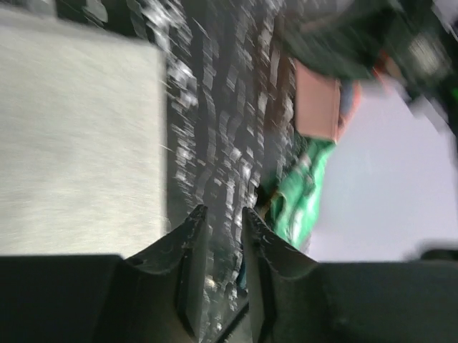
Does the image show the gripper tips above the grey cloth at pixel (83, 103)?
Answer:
no
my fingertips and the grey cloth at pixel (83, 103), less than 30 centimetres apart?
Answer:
yes
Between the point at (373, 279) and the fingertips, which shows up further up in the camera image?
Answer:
the fingertips
